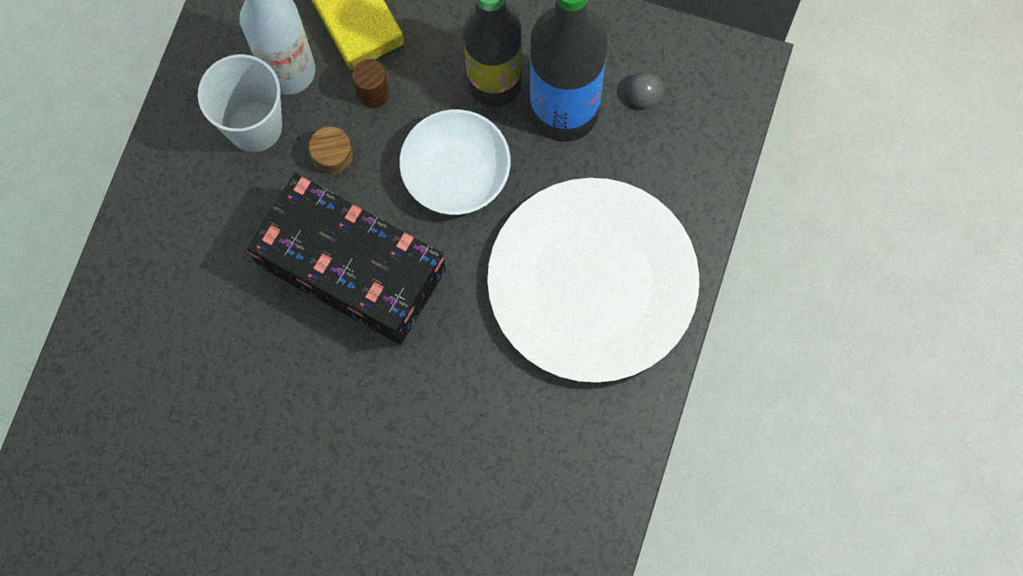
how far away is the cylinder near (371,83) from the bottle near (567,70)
0.25 metres
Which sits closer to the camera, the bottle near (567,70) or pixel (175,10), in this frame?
the bottle near (567,70)
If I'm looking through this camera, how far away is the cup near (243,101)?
1.72 metres
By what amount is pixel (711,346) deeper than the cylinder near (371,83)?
0.67 metres
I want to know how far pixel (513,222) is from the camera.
1.67 metres
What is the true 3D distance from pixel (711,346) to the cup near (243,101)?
0.91 metres
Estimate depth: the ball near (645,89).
1.69 metres
